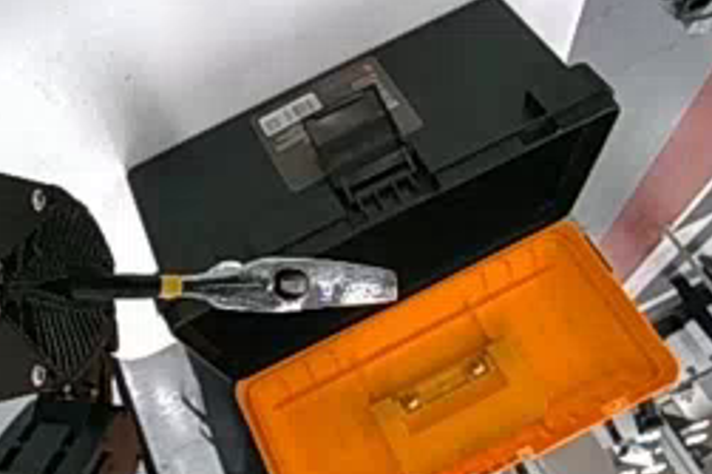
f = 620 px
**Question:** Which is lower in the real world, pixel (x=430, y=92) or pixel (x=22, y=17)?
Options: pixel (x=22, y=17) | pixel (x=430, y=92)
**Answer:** pixel (x=22, y=17)

